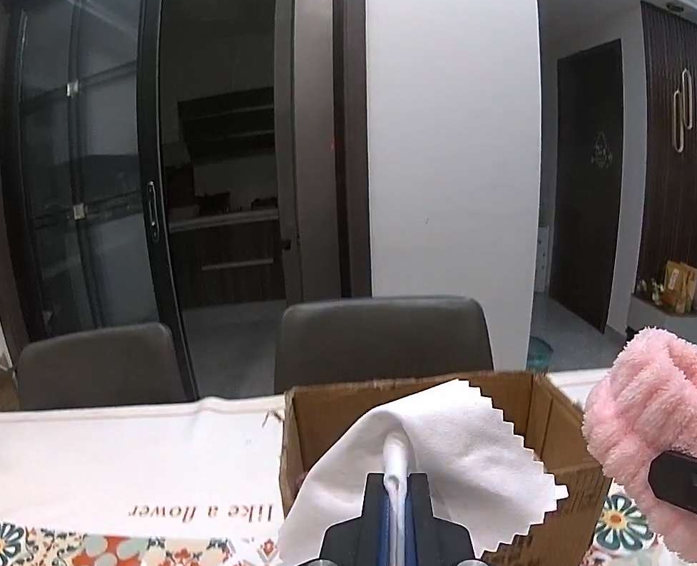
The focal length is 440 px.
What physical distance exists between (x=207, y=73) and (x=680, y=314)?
372.9 cm

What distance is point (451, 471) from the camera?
10.7 cm

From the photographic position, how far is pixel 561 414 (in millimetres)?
330

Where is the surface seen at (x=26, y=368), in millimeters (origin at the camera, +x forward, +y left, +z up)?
(680, 635, -124)

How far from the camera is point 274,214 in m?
3.297

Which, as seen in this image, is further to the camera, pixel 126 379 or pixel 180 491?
pixel 126 379

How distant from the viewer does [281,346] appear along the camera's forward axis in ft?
2.420

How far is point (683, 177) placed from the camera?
82.82 inches

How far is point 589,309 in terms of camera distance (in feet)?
9.522

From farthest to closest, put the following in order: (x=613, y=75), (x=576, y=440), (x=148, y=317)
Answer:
(x=613, y=75)
(x=148, y=317)
(x=576, y=440)

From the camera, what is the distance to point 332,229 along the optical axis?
157.5 cm

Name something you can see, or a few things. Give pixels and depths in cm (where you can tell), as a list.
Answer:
- white cloth (458, 454): 10.9 cm
- cardboard box (572, 497)

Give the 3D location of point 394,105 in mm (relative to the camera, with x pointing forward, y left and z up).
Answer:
(1338, -134, 580)

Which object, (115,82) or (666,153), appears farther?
(666,153)

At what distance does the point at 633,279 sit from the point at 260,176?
9.501 ft

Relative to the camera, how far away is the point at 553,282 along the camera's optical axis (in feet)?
11.405

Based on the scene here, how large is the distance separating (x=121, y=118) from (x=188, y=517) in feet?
4.866

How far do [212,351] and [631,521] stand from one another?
2.644m
